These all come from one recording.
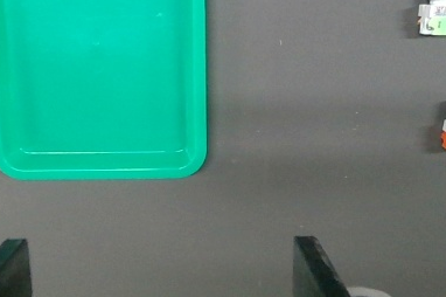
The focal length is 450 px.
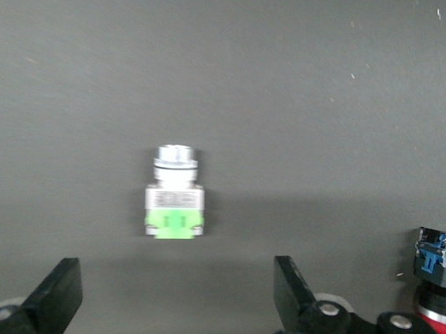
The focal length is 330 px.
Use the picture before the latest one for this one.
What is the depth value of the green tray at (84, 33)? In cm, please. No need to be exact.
55 centimetres
